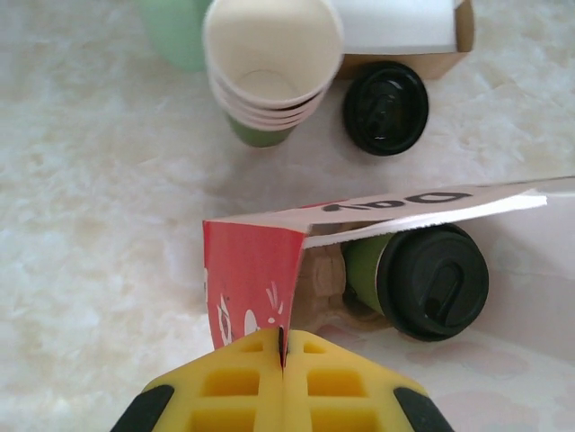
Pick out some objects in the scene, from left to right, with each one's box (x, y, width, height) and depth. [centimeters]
- light green cup: [137, 0, 74, 72], 29.9 cm
- stacked paper cup: [203, 0, 140, 147], 31.1 cm
- light green cup: [227, 114, 69, 34], 32.5 cm
- cardboard box: [336, 0, 139, 79], 36.6 cm
- black plastic lid: [343, 61, 86, 96], 36.9 cm

